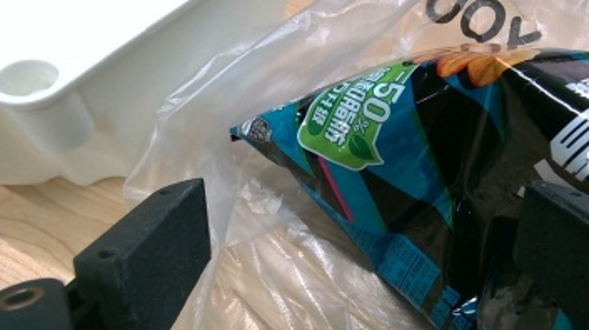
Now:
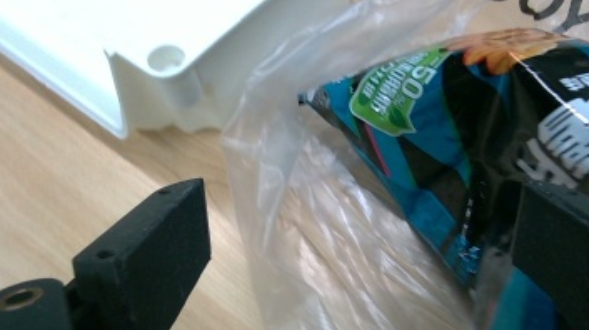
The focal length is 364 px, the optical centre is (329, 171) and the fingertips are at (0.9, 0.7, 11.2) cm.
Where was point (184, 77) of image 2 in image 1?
[60, 103]
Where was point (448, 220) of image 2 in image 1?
[429, 269]
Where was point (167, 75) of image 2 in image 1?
[30, 101]
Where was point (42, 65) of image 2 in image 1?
out of view
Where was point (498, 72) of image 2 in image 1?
[483, 82]
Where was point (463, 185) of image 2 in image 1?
[444, 225]
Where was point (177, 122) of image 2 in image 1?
[64, 171]
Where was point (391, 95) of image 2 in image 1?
[349, 120]
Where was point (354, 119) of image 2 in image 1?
[304, 152]
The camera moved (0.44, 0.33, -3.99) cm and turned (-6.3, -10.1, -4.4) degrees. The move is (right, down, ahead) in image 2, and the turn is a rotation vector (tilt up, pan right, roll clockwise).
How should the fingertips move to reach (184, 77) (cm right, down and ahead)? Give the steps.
Match in image 1: (60, 103)
Lens distortion: small
Without the rotation = (60, 103) rotated by (6.3, 10.1, 4.4) degrees = (150, 53)
Disparity in x = 150 − 184 = -34 px
Pixels from centre = 150 − 329 = -179 px
Depth = (focal length × move right − pixels from centre × move ahead) ÷ disparity = (364 × 0.44 − (-179) × (-3.99)) ÷ (-34) = (160.16 − 714.21) ÷ (-34) = -554.05 ÷ (-34) = 16.3 cm
Right of the camera = (x − centre x) × depth ÷ focal length = (184 − 329) × 16.3 ÷ 364 = -6.5 cm
Down from the camera = (y − centre y) × depth ÷ focal length = (77 − 171) × 16.3 ÷ 364 = -4.2 cm
From the fingertips = (right, down, depth) − fingertips = (-6.5, -4.2, 16.3) − (0.9, 0.7, 11.2) = (-7.4, -4.9, 5.1) cm
If I closed now, would that point be between the fingertips? no
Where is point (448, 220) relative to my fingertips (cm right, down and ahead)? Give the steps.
Match in image 1: (429, 269)
Lens distortion: small
Without the rotation = (429, 269) rotated by (6.3, 10.1, 4.4) degrees = (492, 242)
Disparity in x = 492 − 448 = 44 px
Pixels from centre = 492 − 329 = 163 px
Depth = (focal length × move right − pixels from centre × move ahead) ÷ disparity = (364 × 0.44 − 163 × (-3.99)) ÷ 44 = (160.16 − (-650.37)) ÷ 44 = 810.53 ÷ 44 = 18.4 cm
Right of the camera = (x − centre x) × depth ÷ focal length = (448 − 329) × 18.4 ÷ 364 = 6.0 cm
Down from the camera = (y − centre y) × depth ÷ focal length = (220 − 171) × 18.4 ÷ 364 = 2.5 cm
From the fingertips = (right, down, depth) − fingertips = (6.0, 2.5, 18.4) − (0.9, 0.7, 11.2) = (5.1, 1.8, 7.2) cm
If I closed now, would that point be between the fingertips? no
